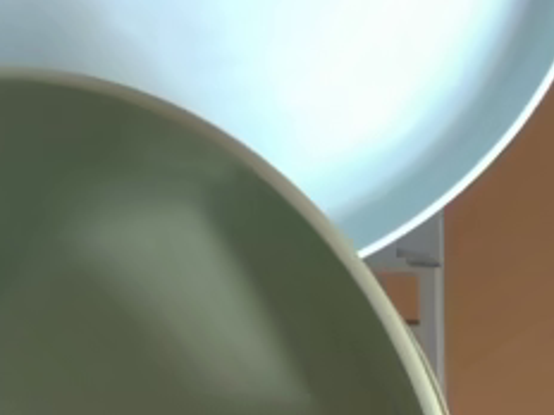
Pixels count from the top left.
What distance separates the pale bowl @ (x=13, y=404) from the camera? about 14.8 cm
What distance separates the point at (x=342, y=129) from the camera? about 18.9 cm
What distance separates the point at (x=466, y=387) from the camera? about 46.6 cm
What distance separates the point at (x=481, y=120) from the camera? about 17.4 cm
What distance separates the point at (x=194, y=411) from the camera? about 13.7 cm
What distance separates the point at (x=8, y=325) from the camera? about 14.7 cm
